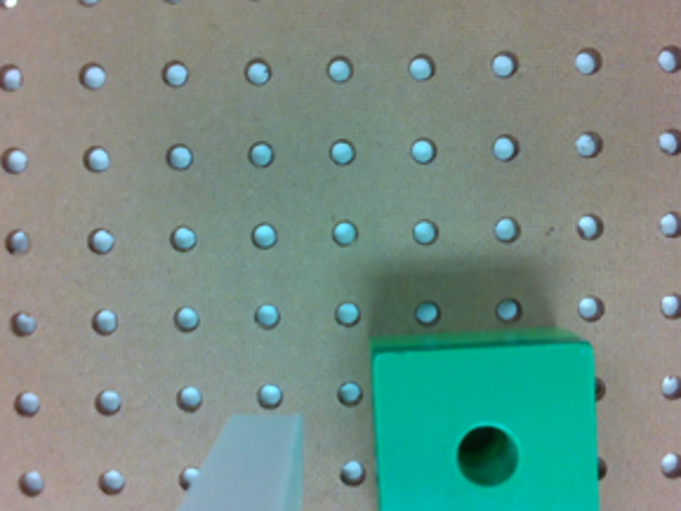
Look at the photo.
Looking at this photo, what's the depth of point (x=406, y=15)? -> 22.1 centimetres
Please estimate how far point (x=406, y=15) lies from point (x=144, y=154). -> 9.1 centimetres
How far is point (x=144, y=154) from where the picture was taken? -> 22.3 centimetres
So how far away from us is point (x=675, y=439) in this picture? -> 22.9 centimetres
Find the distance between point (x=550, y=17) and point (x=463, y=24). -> 2.6 centimetres
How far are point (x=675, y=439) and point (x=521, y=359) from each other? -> 7.1 centimetres
